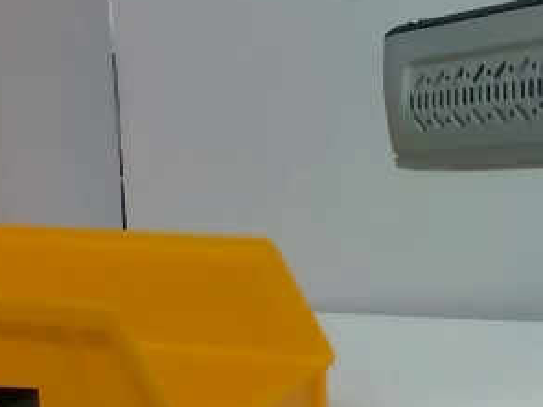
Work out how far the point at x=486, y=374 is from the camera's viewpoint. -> 72.6 cm
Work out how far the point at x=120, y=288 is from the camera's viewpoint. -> 62.5 cm
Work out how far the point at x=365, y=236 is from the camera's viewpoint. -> 89.1 cm
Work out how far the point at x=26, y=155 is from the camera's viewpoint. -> 80.9 cm
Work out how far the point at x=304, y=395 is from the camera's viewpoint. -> 55.5 cm
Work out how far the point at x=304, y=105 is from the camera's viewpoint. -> 88.7 cm
